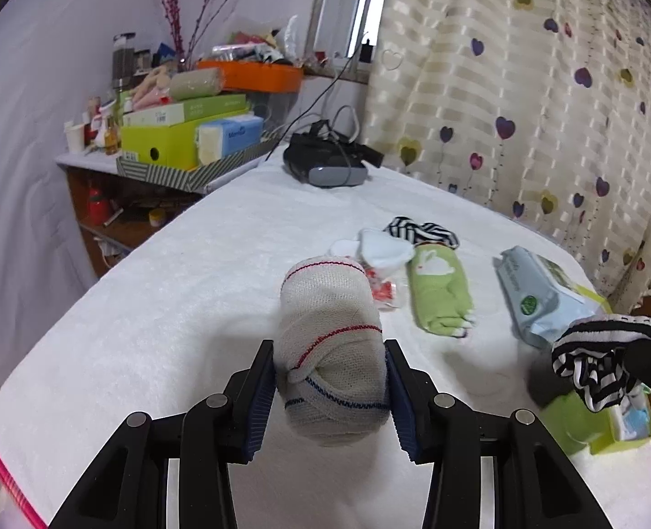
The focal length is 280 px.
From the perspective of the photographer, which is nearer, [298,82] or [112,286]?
[112,286]

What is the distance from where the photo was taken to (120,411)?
5.22 inches

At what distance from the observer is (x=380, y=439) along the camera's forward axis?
0.521 ft

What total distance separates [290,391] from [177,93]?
651mm

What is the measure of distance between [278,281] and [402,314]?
0.398 ft

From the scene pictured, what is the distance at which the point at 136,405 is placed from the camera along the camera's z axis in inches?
5.54

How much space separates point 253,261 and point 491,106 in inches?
28.70

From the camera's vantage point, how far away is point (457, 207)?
19.90 inches

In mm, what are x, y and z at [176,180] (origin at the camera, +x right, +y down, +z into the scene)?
(-240, -137, 394)

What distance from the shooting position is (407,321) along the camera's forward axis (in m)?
0.251

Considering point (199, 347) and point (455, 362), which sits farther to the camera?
point (455, 362)

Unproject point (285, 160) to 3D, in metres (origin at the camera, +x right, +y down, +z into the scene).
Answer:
(-0.069, -0.180, 0.461)

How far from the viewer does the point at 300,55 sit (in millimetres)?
669

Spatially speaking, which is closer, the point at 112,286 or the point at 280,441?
the point at 280,441

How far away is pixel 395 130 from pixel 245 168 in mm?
384

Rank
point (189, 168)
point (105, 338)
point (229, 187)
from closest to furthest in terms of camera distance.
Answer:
point (105, 338) → point (229, 187) → point (189, 168)

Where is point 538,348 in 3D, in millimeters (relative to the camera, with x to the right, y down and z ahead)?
(244, 94, 242)

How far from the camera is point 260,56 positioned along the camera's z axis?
55.2 centimetres

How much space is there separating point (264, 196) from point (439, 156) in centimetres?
50.1

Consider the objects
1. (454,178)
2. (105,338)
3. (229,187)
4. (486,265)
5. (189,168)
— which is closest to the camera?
(105,338)

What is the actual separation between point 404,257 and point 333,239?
0.321 feet

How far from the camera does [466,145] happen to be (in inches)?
24.86

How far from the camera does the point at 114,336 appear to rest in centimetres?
17.5
